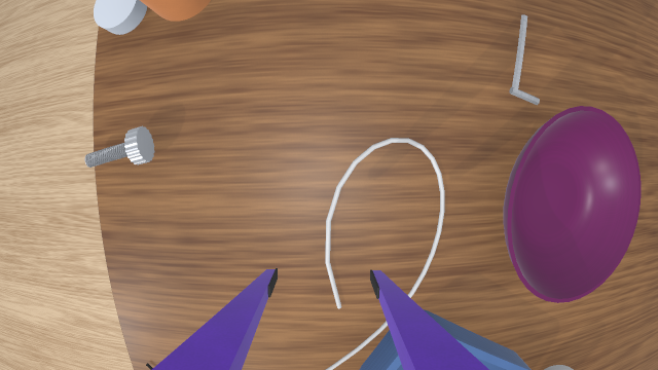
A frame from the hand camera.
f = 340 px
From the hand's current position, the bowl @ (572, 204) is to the right.
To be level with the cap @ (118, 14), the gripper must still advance 26 mm.
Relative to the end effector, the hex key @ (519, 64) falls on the right.
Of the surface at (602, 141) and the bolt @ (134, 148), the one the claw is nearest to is the bolt @ (134, 148).
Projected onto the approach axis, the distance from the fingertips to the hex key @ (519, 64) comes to 44 mm.
